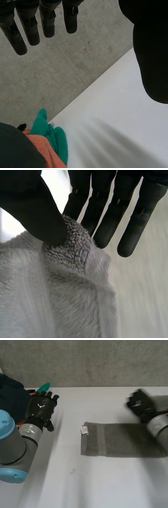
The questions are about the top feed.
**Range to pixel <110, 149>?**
Looks like 25.8 cm.

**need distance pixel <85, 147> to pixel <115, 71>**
The distance is about 38.6 cm.

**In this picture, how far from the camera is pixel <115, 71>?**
I'd estimate 60.8 cm.

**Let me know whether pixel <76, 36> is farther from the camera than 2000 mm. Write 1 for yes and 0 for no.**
0

